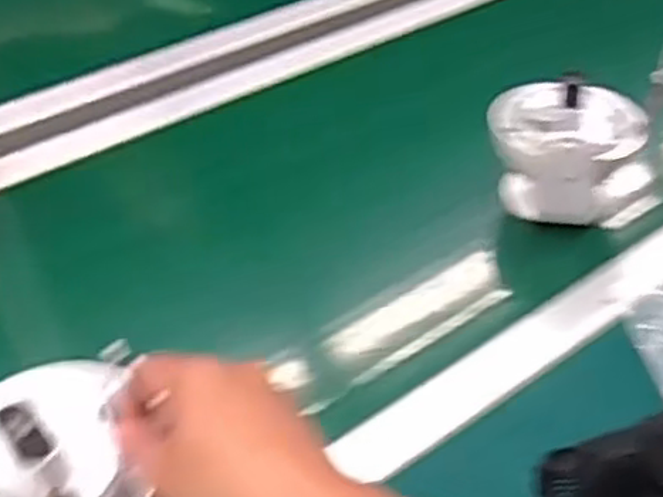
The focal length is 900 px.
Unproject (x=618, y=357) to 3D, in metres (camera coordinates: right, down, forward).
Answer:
(0.205, 0.077, 0.617)

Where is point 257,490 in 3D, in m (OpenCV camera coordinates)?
(-0.031, 0.104, 0.387)

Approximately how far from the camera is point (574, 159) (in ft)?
2.19

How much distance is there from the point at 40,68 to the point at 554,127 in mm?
1091

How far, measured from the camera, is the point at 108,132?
0.90 meters

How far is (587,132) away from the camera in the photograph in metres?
0.71

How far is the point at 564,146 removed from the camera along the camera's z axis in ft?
2.18

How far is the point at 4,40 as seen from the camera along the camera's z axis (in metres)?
1.52

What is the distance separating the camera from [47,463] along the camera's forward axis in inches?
17.92

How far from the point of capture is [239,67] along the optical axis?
0.97m

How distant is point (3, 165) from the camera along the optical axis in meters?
0.84

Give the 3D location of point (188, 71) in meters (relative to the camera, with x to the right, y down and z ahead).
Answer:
(-0.138, -0.173, 0.950)

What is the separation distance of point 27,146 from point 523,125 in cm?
44.1

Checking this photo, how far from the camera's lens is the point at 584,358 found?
62.2cm

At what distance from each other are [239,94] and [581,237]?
1.259 ft
